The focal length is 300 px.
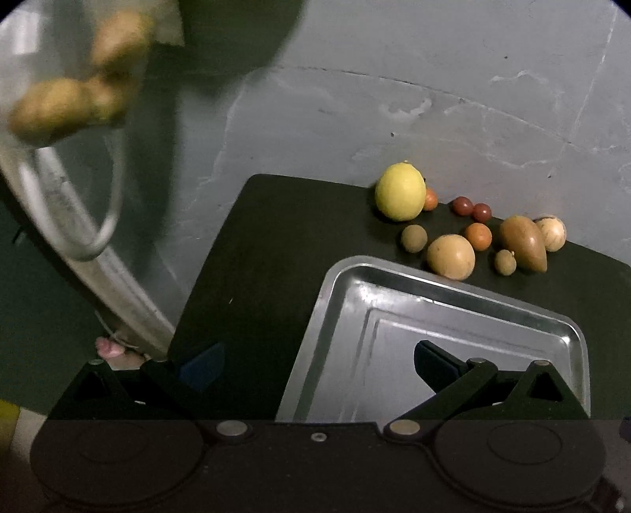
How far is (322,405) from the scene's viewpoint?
20.8 cm

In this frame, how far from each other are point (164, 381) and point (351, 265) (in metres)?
0.206

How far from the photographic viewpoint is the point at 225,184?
1.162ft

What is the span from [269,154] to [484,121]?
0.793ft

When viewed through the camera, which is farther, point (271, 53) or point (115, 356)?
point (115, 356)

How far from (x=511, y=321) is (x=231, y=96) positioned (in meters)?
0.367

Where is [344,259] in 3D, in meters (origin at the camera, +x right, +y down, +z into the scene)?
(0.022, -0.012, 0.269)

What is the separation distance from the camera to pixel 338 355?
23.1 centimetres

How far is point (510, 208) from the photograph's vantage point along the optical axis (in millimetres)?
338

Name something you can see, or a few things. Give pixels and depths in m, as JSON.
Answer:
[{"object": "tan round fruit", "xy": [450, 257], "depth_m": 0.260}, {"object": "steel tray", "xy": [394, 272], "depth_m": 0.265}, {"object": "pale round fruit", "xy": [552, 233], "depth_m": 0.294}, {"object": "yellow lemon", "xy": [400, 192], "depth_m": 0.283}, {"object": "black mat", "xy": [268, 252], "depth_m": 0.281}, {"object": "brown pointed fruit", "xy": [524, 243], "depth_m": 0.272}]

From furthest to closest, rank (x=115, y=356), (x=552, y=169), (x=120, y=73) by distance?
(x=115, y=356) → (x=552, y=169) → (x=120, y=73)

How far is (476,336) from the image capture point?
24.8 centimetres

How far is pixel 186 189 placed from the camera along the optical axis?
361 mm

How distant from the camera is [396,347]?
0.785ft

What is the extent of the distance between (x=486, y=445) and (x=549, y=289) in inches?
13.51

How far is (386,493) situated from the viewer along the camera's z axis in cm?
4.0

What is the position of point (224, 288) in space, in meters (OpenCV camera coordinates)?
(-0.085, 0.014, 0.256)

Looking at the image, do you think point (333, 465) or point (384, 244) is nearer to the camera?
point (333, 465)
